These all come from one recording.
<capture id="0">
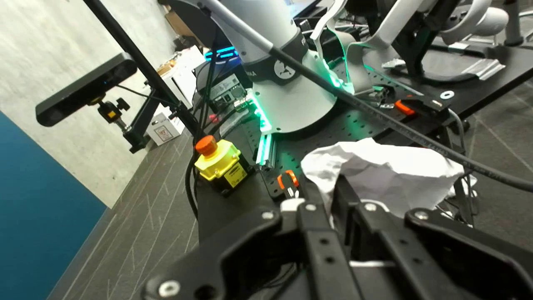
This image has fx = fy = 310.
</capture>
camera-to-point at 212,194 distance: 615 millimetres
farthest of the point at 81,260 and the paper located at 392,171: the point at 81,260
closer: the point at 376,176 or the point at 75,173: the point at 376,176
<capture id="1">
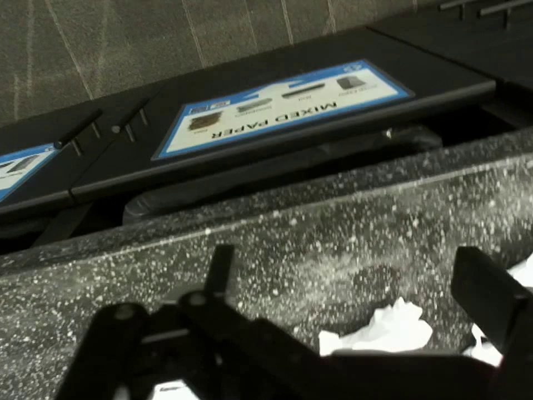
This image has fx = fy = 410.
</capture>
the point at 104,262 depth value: 268 millimetres
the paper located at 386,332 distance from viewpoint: 301 millimetres
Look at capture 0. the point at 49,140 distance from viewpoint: 2120 millimetres
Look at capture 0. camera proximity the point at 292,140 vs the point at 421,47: the point at 421,47
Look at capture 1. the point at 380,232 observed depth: 264 millimetres
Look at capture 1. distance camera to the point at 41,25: 980 millimetres
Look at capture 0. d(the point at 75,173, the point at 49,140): 277 millimetres
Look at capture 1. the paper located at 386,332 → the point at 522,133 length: 165 millimetres
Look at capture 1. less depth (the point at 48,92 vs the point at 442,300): the point at 442,300
